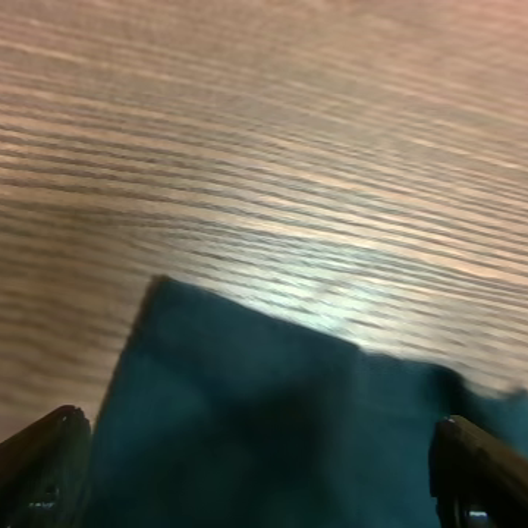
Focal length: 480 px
[INFO] the fabric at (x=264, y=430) forward offset from fingertips along the gripper's axis (meters): 0.04
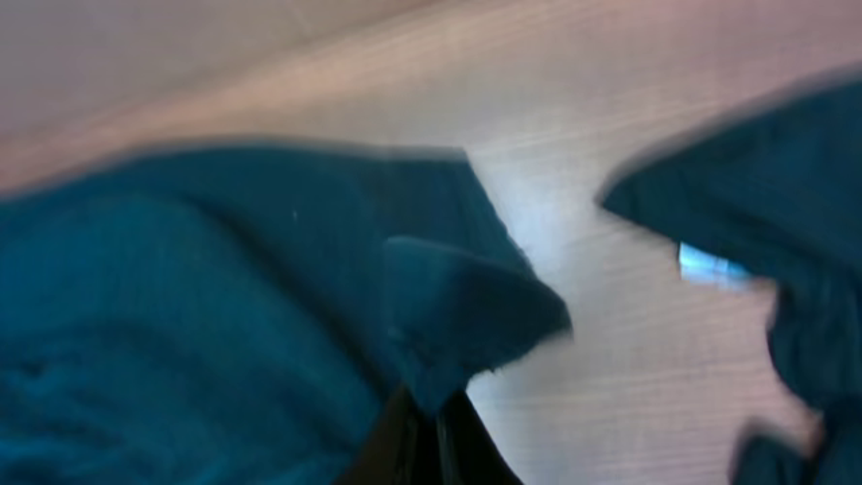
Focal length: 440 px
[INFO] the cloth at (x=249, y=280) forward offset from fingertips along the gripper's axis (meters): 0.24
